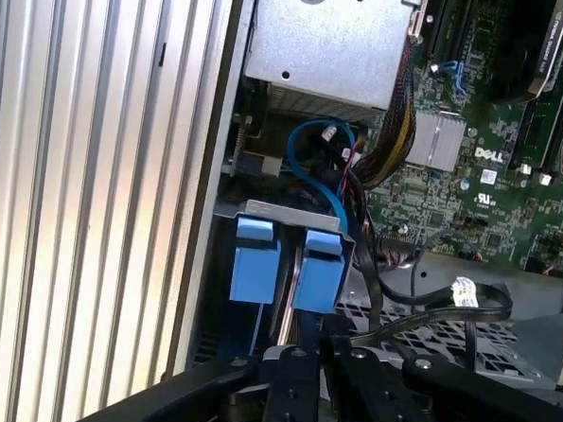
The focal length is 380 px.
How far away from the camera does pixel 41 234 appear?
1.039 feet

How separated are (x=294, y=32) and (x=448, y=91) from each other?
0.651 ft

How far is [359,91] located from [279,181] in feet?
0.31

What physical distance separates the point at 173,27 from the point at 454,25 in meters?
0.22

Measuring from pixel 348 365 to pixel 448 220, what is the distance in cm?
24.9

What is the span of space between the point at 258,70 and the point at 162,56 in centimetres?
19.0

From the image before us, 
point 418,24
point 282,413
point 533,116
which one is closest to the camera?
point 282,413

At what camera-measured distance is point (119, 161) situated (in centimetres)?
31.4

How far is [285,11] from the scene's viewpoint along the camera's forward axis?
0.15m

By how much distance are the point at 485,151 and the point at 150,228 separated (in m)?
0.29

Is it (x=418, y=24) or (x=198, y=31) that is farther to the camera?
(x=198, y=31)

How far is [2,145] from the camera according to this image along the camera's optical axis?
0.30 meters

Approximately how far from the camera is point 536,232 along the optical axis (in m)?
0.33

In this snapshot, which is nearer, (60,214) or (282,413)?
(282,413)

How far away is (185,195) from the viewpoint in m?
0.32

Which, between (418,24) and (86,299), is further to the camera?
(86,299)

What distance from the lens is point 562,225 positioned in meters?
0.33

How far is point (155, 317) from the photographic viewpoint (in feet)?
1.11

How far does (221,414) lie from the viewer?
0.10 metres

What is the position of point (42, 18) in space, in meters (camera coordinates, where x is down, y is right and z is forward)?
(-0.148, -0.184, 0.290)

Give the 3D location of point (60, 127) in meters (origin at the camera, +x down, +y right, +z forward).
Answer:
(-0.068, -0.179, 0.304)

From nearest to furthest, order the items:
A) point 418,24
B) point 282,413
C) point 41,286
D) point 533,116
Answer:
point 282,413 → point 418,24 → point 533,116 → point 41,286

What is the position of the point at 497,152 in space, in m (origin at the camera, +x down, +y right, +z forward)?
(-0.049, 0.182, 0.310)
